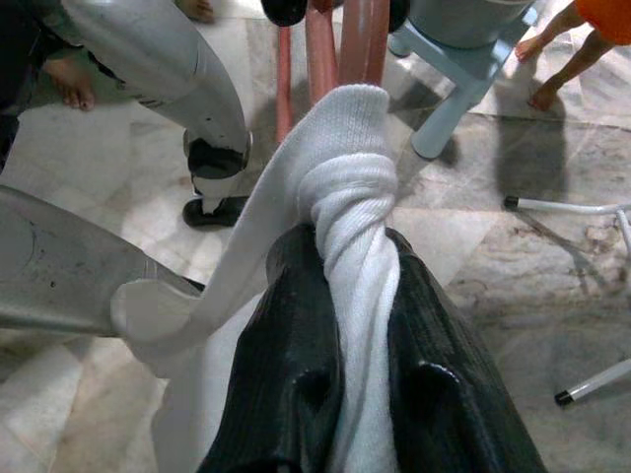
<question>Tell me the distance from the viewpoint to the surface at (544, 331). (Unit: meters)</question>
<answer>Roughly 0.975 metres from the viewpoint.</answer>
<question>How much farther into the scene does the surface at (517, 339) lie than the surface at (164, 97) in meters?</question>
<answer>Looks like 0.565 metres.</answer>
<question>Ranking the surface at (203, 129) and the surface at (517, 145) by distance from the camera, which comes out farther?</question>
<answer>That would be the surface at (517, 145).</answer>
<question>If I'm looking through this camera, how far away is the surface at (579, 283) in meters?</question>
<answer>It's 1.029 metres away.</answer>
